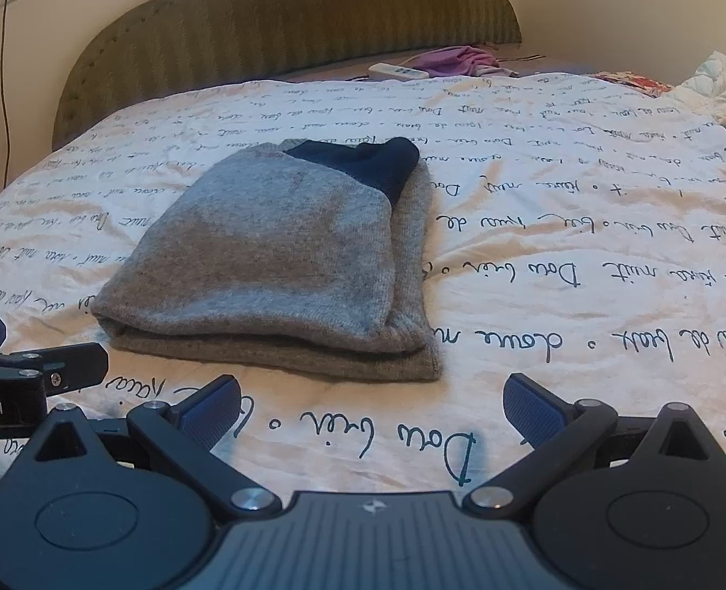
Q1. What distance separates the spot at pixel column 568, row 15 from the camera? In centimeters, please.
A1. about 148.6 centimeters

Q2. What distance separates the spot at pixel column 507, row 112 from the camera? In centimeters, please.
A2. about 52.9 centimeters

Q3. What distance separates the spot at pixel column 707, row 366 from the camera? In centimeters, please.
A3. about 16.6 centimeters

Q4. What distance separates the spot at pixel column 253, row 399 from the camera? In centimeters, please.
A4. about 19.2 centimeters

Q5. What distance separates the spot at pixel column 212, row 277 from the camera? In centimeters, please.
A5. about 23.5 centimeters

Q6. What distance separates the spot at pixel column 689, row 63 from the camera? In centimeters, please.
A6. about 111.4 centimeters

